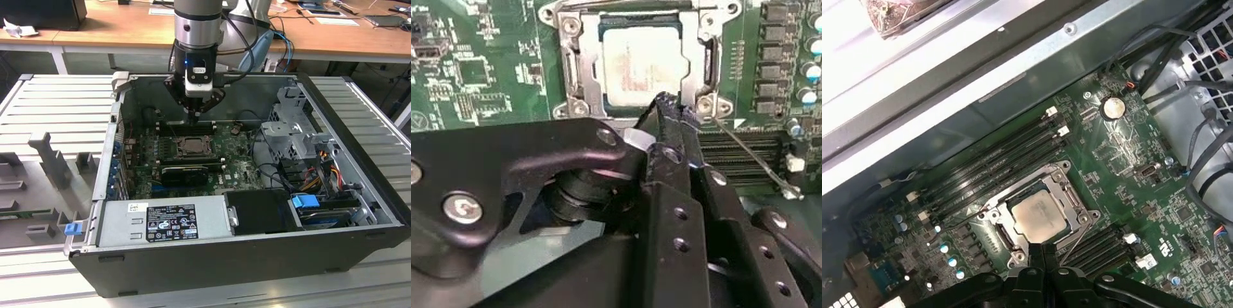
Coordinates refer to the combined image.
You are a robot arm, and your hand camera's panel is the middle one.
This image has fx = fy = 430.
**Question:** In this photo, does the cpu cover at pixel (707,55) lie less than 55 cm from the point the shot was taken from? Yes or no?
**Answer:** Yes

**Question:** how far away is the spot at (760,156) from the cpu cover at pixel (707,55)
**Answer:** Approximately 7.4 cm

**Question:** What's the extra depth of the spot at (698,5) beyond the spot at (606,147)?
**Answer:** Approximately 10.4 cm

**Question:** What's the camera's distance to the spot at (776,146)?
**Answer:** Approximately 25.1 cm

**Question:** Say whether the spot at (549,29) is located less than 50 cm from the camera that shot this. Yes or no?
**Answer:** Yes

